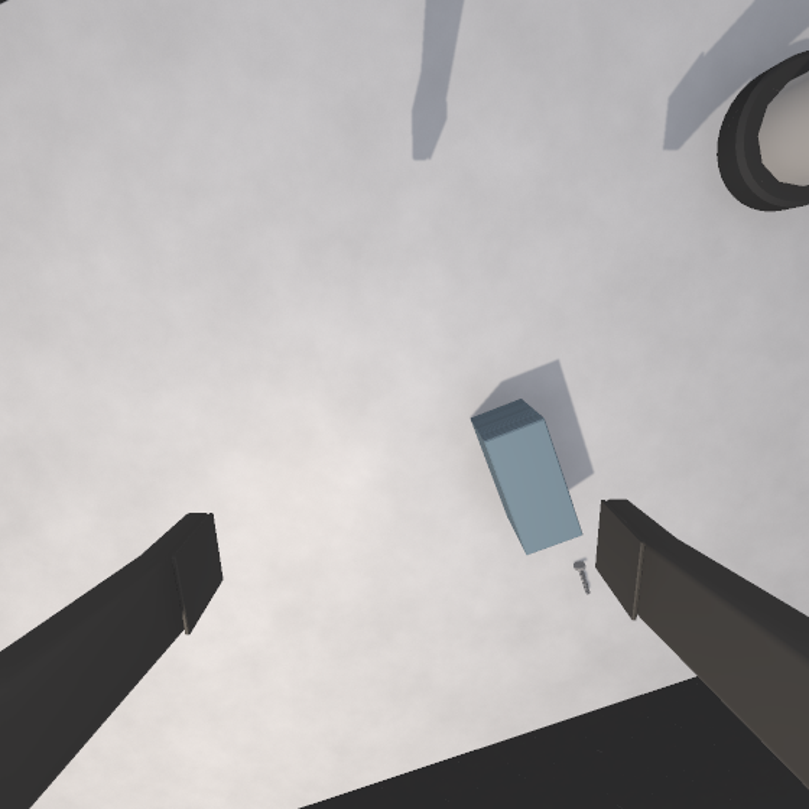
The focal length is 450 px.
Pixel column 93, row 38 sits 362 millimeters from the gripper's fingertips.
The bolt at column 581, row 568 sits 302 millimeters from the gripper's fingertips.
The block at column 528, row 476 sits 192 millimeters from the gripper's fingertips.
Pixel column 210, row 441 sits 267 millimeters from the gripper's fingertips.
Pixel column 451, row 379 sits 223 millimeters from the gripper's fingertips.
